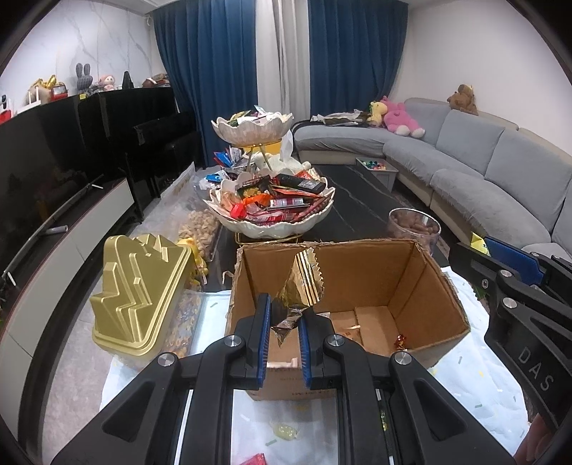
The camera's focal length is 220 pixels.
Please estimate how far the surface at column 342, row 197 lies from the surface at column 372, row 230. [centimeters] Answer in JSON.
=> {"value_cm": 19.2}
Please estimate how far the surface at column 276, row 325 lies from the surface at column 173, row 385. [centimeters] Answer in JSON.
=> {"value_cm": 6.5}
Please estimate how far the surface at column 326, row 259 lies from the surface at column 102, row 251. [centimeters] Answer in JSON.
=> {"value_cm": 137.5}
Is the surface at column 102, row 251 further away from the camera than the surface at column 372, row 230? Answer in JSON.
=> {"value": true}
